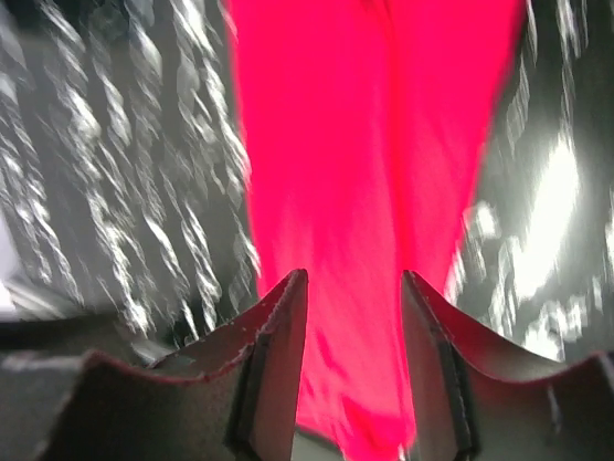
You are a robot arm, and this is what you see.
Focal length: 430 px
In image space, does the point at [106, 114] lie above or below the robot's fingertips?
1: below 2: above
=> 2
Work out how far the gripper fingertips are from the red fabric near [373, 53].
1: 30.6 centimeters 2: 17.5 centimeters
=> 2
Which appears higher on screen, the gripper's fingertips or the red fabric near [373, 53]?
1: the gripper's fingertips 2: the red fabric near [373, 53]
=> 2
